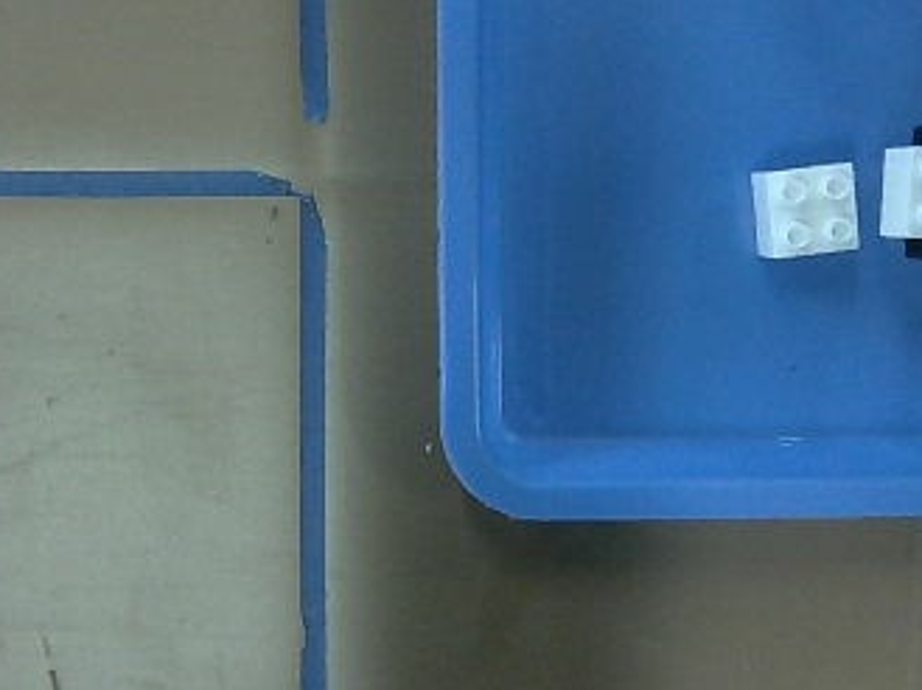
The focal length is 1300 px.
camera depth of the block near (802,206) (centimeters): 47.9
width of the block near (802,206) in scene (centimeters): 3.7
